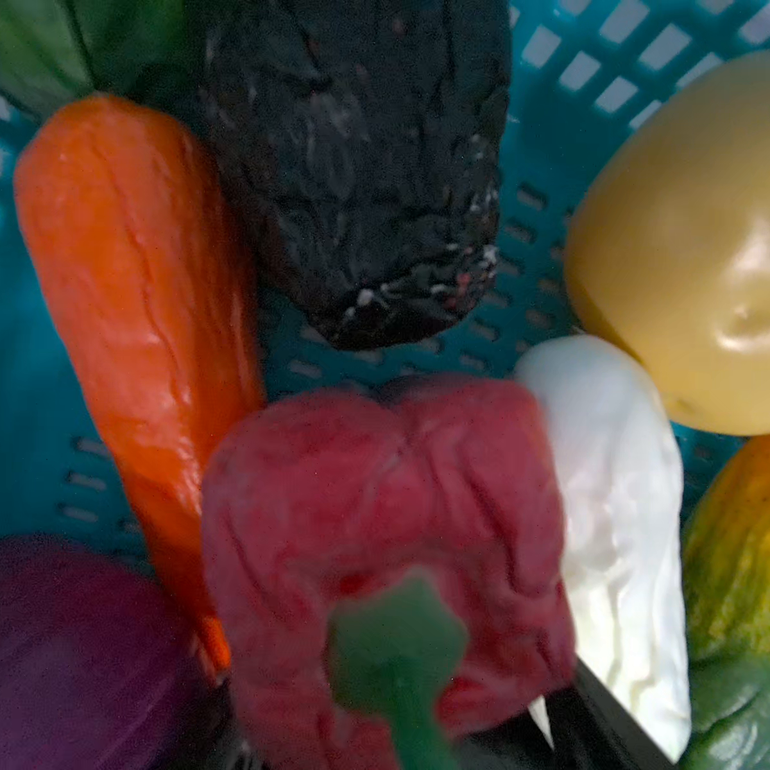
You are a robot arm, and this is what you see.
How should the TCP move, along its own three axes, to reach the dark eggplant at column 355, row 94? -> Go 6mm left, 99mm up and 14mm forward.
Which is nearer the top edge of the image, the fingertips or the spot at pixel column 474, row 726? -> The fingertips are closer to the top edge than the spot at pixel column 474, row 726.
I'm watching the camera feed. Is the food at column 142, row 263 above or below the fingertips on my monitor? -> The food at column 142, row 263 appears above the fingertips in the photo.
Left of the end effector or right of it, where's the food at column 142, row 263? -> Left, judging by the image.
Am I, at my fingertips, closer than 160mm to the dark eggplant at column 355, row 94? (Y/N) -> Y
